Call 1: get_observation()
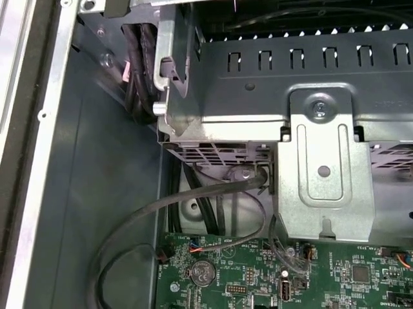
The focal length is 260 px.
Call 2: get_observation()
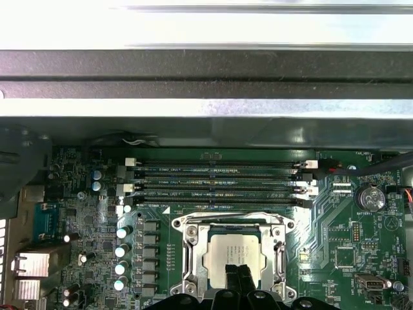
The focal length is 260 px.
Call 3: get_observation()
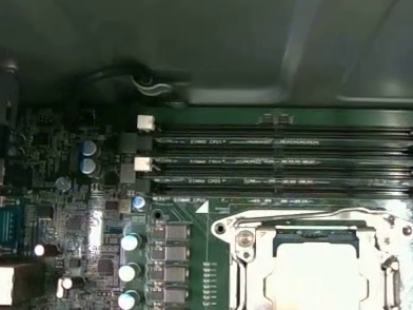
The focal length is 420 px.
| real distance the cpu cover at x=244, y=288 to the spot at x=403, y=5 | 13.8 cm. |
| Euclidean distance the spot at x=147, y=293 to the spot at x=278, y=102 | 11.7 cm. |
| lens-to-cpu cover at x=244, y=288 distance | 19.7 cm. |
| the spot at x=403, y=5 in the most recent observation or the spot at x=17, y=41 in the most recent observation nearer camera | The spot at x=403, y=5 in the most recent observation. |
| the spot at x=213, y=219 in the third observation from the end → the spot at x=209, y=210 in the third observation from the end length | 0.9 cm. |
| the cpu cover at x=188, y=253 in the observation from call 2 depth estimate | 20.7 cm. |
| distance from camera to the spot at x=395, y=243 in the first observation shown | 20.2 cm. |
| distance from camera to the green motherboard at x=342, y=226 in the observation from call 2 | 21.1 cm. |
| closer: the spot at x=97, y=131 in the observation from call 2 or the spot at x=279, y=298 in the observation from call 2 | The spot at x=279, y=298 in the observation from call 2. |
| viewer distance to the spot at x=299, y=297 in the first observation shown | 19.8 cm. |
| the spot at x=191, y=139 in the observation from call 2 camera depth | 19.6 cm. |
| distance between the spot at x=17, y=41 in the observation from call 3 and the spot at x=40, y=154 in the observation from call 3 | 7.8 cm. |
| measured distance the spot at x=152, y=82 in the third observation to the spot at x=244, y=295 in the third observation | 11.1 cm. |
